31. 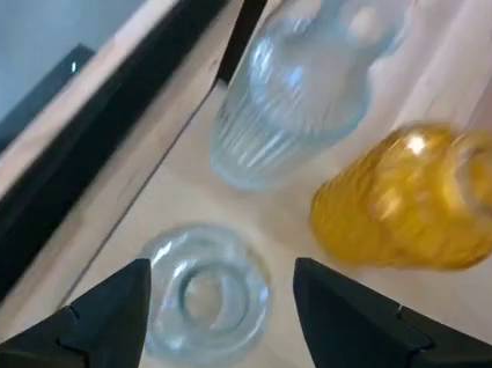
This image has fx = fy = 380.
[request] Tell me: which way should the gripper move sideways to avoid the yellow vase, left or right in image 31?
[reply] left
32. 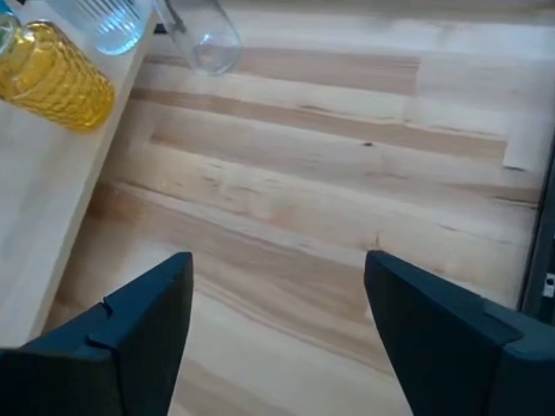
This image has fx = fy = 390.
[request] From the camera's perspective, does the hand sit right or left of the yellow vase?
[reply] right
